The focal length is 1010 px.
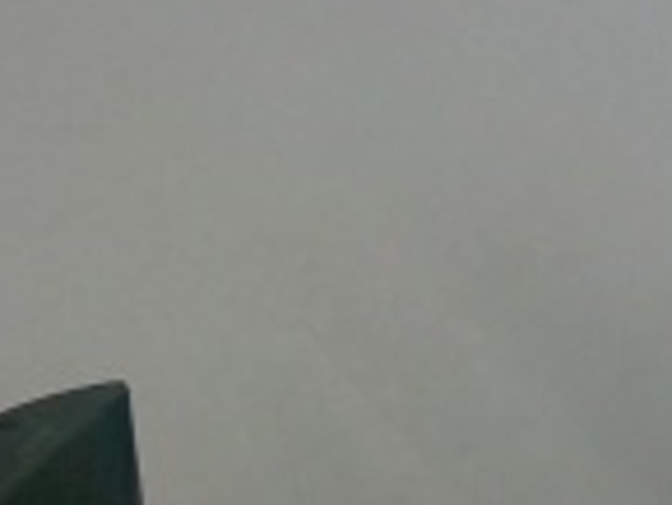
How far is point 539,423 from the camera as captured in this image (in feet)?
0.539

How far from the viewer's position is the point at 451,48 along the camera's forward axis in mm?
223

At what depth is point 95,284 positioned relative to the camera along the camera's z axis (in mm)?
198

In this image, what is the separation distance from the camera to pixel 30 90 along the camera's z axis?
233 millimetres

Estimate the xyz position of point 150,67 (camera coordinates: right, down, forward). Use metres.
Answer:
(-0.038, -0.039, 0.232)

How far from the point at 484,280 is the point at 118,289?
0.067 m

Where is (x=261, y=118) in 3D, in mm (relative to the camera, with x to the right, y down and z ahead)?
(-14, -27, 218)

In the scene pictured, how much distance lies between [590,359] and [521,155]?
1.94 inches

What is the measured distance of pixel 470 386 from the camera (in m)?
0.171

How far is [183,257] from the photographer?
19.9 centimetres

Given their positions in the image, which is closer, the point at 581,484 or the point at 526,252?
the point at 581,484

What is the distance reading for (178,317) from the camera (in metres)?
0.190

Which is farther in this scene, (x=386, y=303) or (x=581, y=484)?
(x=386, y=303)

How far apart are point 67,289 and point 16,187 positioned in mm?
30

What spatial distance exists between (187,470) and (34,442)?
9.0 centimetres

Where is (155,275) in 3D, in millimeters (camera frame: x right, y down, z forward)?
(-32, 5, 197)

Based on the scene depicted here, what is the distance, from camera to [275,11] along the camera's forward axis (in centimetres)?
23.8

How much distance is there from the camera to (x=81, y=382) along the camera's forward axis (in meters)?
0.185

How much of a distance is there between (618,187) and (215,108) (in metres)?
0.086
